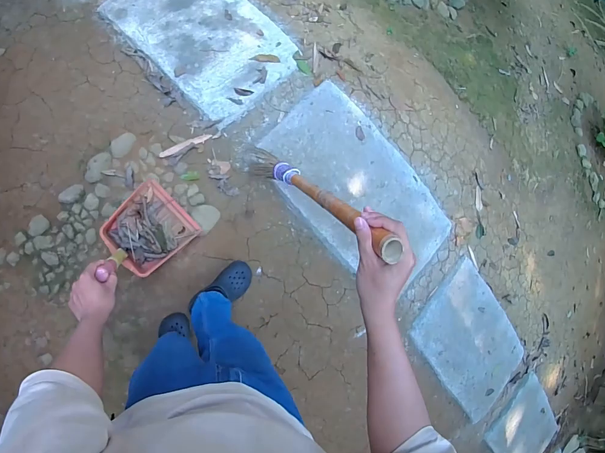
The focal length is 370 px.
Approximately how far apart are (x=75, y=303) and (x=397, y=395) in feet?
1.75

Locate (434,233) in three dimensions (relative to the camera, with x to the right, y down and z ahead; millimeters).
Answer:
(627, 34, 1677)

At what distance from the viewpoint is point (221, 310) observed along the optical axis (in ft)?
3.83

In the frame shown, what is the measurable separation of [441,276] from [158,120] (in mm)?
1438

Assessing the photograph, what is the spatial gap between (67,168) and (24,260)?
1.316ft

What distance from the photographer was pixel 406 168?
5.379 ft

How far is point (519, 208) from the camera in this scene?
1.95 metres

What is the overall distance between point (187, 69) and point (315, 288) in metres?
1.02

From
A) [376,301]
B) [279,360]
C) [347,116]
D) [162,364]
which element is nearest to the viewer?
[376,301]

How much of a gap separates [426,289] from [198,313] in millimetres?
1035

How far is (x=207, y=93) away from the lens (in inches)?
54.13

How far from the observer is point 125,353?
124.9cm

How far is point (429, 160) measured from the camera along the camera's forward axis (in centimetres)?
174.4

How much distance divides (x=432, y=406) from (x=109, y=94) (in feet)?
6.73

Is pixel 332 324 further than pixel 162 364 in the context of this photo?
Yes

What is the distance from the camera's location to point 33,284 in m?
1.12

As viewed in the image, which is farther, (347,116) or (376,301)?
(347,116)

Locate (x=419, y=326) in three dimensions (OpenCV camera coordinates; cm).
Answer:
(55.3, 44.5, 161.2)

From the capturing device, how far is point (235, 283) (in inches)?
51.25

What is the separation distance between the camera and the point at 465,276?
1.73 m

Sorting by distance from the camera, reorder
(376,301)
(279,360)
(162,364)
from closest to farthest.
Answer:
1. (376,301)
2. (162,364)
3. (279,360)

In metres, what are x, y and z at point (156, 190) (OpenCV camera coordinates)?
(-0.515, -0.128, 1.245)
